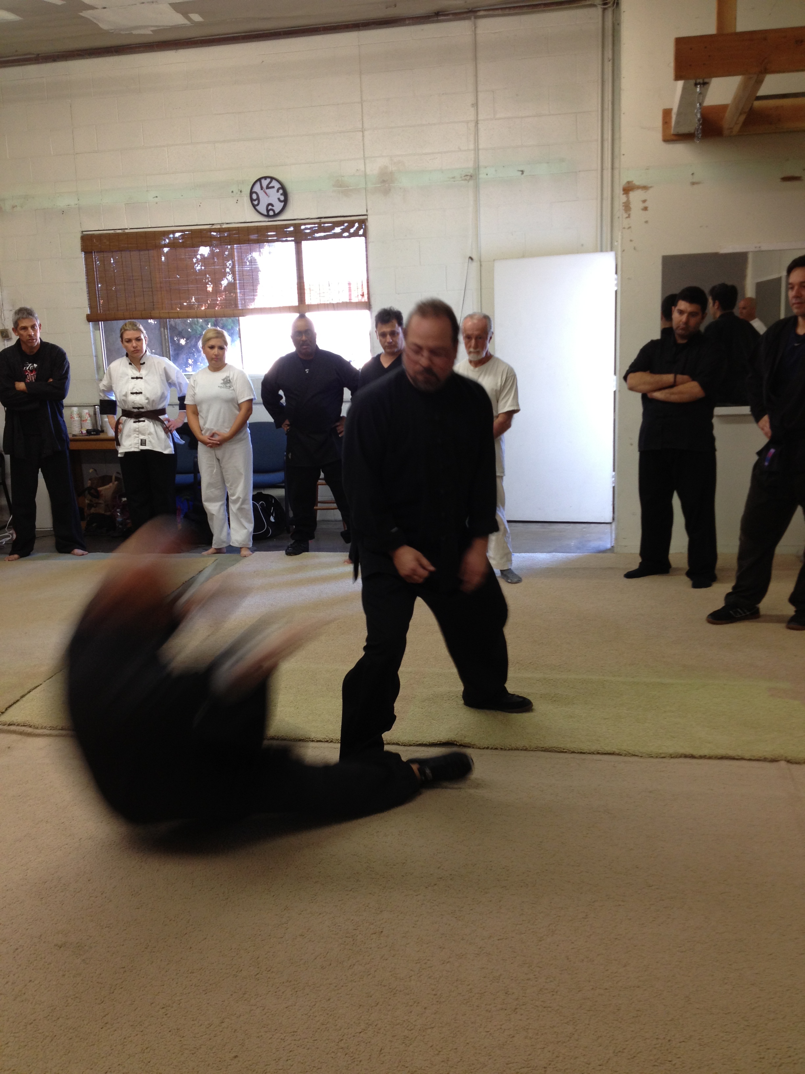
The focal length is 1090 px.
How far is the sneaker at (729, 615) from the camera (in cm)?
571.5
